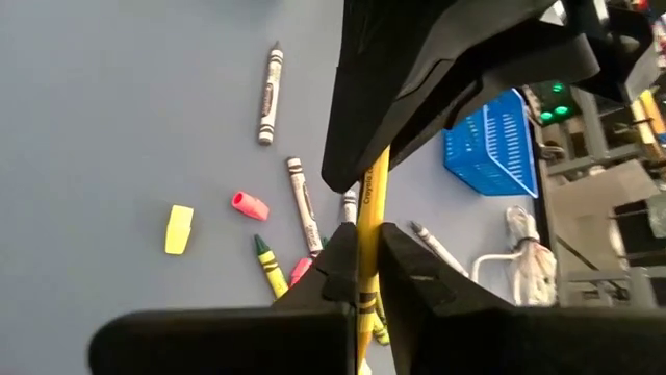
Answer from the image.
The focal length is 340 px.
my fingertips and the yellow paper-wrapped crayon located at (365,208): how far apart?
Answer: 0.5 inches.
